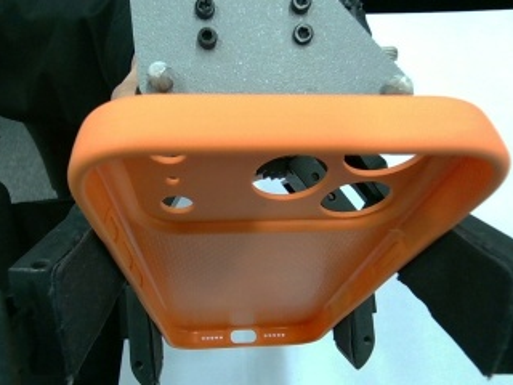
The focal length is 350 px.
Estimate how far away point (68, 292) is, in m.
0.067
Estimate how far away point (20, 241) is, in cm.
31.3
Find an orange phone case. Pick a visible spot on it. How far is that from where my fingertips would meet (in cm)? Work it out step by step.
Where the fingertips would meet: pixel (259, 212), depth ≈ 11.2 cm
Orange phone case: pixel (250, 263), depth ≈ 9.2 cm
Forward = object depth - fingertip depth = 9.2 - 11.2 = -2.0 cm
Right of the fingertips ≈ -0.4 cm
Down from the fingertips ≈ 1.2 cm
Total distance = √(forward² + right² + down²) = √((-2.0)² + (-0.4)² + 1.2²) = 2.4 cm
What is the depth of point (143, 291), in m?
0.093
